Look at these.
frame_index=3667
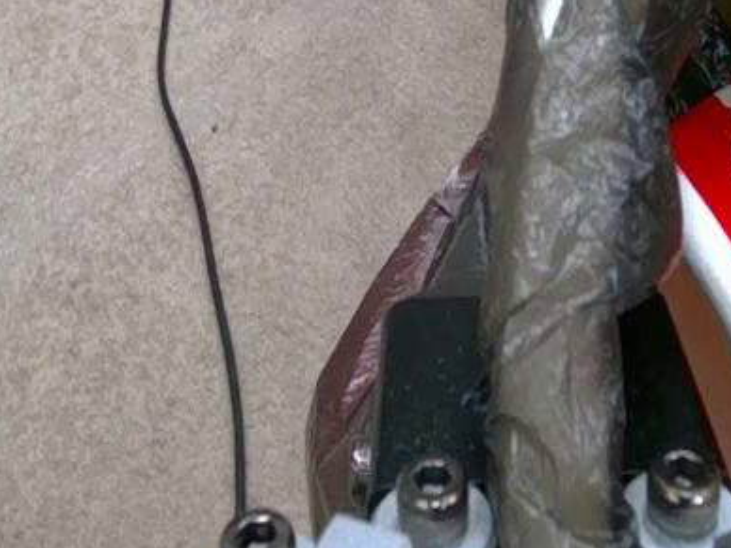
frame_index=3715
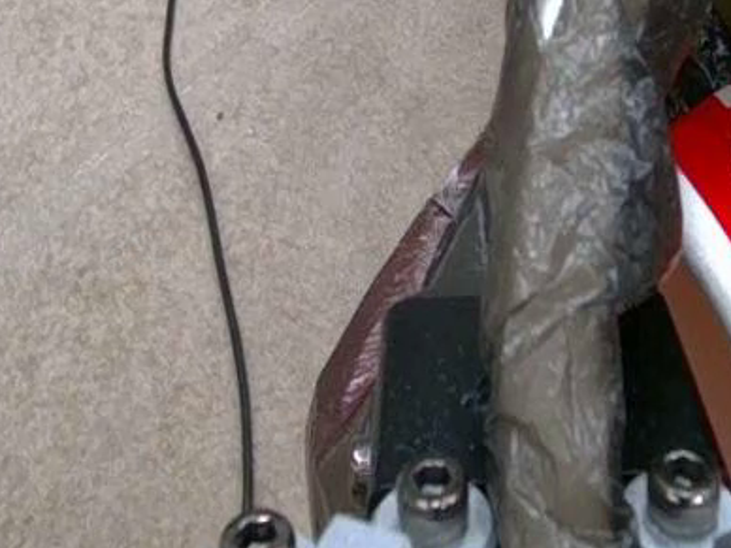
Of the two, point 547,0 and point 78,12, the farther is point 78,12.
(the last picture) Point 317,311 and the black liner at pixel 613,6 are 39.2 cm apart.
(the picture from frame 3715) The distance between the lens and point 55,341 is 54.6 cm.
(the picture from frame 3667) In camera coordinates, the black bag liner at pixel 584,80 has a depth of 11.6 cm.
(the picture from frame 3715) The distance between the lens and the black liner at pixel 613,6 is 13.2 cm.
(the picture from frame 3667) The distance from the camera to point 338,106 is 60.3 cm.
